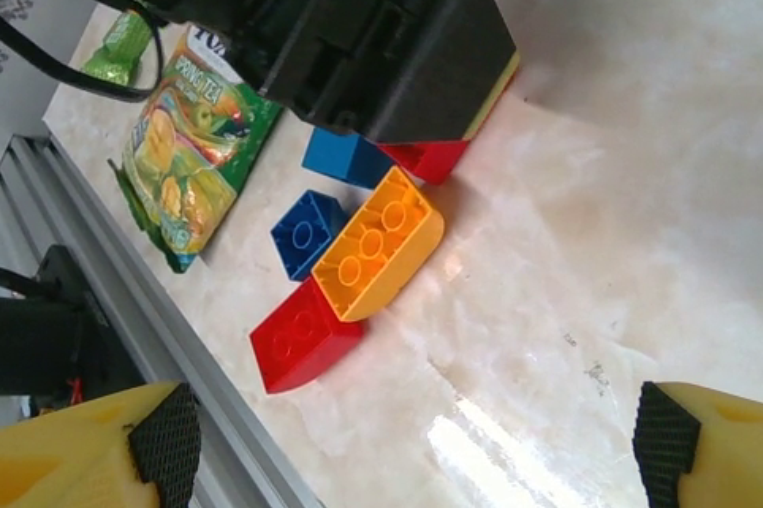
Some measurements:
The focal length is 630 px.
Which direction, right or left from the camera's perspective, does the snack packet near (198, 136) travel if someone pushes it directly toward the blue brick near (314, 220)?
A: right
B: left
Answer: A
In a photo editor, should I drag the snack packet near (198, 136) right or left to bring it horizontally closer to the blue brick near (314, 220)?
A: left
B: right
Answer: B
